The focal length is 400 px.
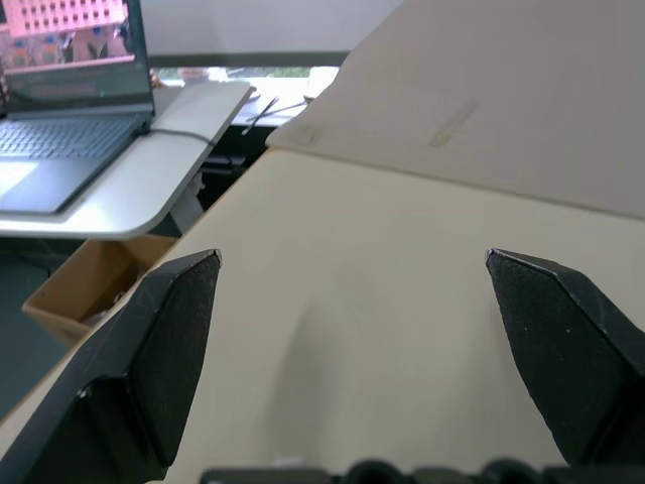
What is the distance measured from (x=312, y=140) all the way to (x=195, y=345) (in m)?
0.200

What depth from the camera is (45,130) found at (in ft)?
1.944

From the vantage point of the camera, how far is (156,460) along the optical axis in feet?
0.226

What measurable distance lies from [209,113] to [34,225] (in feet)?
0.909

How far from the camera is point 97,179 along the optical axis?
0.482 meters

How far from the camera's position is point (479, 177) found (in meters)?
0.206

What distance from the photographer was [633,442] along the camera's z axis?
6.1cm

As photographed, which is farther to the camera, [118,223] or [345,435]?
[118,223]

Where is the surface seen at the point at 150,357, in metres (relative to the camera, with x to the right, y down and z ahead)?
(-0.027, 0.018, 0.063)

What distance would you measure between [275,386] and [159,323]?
0.249ft

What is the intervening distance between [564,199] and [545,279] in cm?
13.1

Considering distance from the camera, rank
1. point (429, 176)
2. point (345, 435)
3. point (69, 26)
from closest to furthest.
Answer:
point (345, 435)
point (429, 176)
point (69, 26)

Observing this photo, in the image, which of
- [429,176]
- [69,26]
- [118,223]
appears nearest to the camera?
[429,176]

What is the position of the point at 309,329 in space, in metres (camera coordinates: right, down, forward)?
(-0.004, 0.032, 0.149)

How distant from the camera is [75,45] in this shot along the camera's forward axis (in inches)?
22.28

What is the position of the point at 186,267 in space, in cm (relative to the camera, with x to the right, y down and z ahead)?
(-2.8, 0.5, 8.2)

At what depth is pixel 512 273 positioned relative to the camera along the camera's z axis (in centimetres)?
9.0

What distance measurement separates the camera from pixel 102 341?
0.063 m

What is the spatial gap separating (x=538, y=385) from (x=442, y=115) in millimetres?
211

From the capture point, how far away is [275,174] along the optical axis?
0.240 metres

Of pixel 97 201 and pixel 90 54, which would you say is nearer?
pixel 97 201

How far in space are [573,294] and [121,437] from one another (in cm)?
8.0

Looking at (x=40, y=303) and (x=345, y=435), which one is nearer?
(x=345, y=435)
